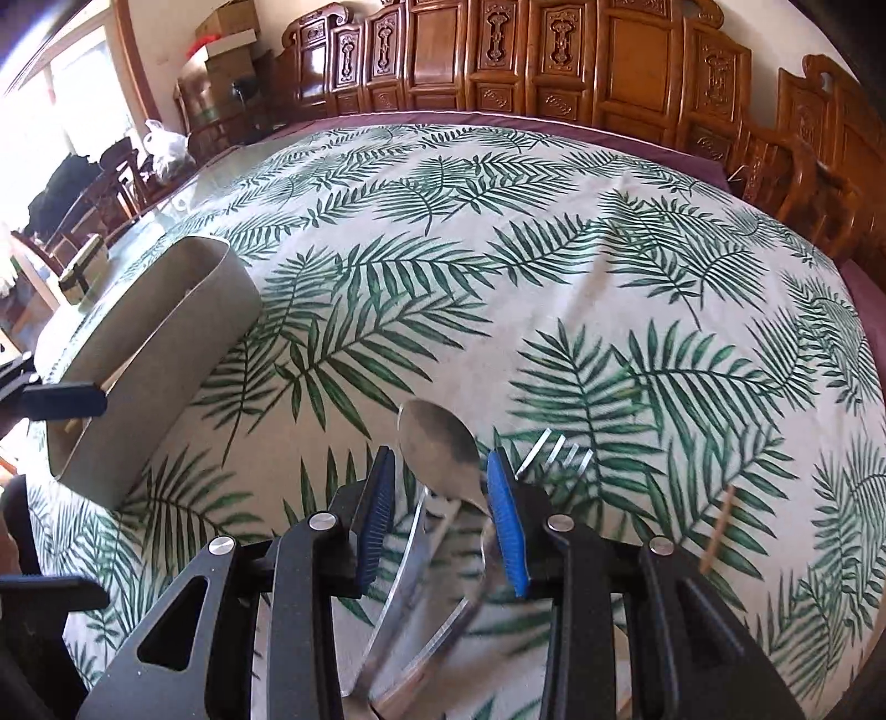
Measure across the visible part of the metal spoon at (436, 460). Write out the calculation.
Actual span ≈ 2.9 cm
Endpoints: (408, 466), (478, 452)
Span in pixels = √((478 − 408)² + (466 − 452)²) = 71 px
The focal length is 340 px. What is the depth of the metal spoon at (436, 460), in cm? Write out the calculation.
Depth = focal length × actual span / span in pixels = 340 × 2.9 / 71 = 13.9 cm
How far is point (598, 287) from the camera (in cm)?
19.5
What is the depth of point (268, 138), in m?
1.183
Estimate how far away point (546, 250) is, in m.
0.222
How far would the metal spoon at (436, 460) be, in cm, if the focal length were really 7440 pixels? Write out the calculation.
Depth = focal length × actual span / span in pixels = 7440 × 2.9 / 71 = 303.9 cm
